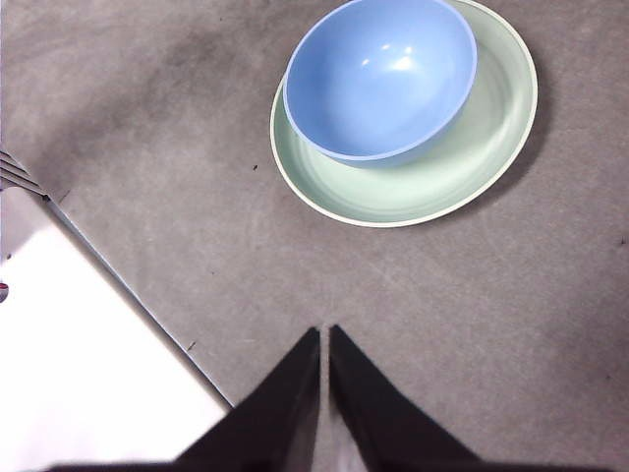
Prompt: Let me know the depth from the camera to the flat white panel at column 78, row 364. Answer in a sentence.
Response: From the viewpoint of this photo, the flat white panel at column 78, row 364 is 37.9 cm away.

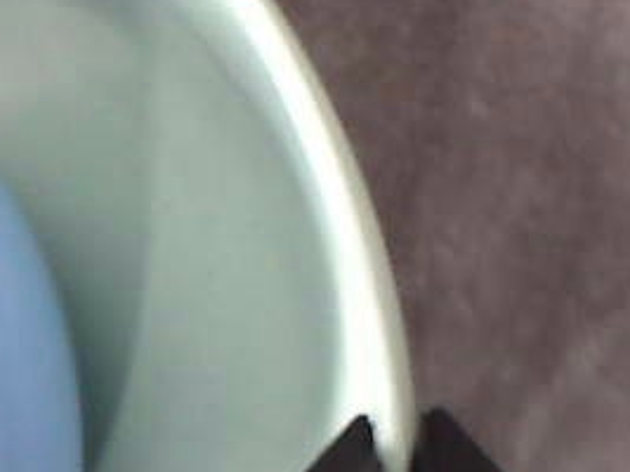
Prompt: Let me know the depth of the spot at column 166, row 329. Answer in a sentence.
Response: From the viewpoint of this photo, the spot at column 166, row 329 is 17.0 cm away.

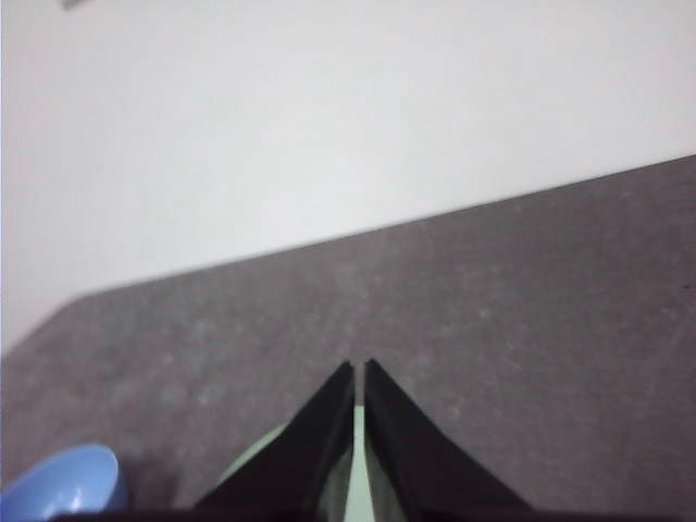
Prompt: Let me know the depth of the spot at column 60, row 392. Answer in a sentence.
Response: From the viewpoint of this photo, the spot at column 60, row 392 is 67.4 cm away.

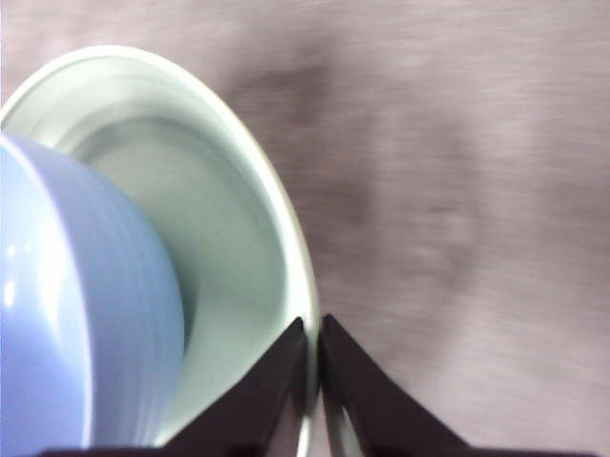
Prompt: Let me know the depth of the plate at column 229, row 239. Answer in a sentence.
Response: From the viewpoint of this photo, the plate at column 229, row 239 is 16.4 cm away.

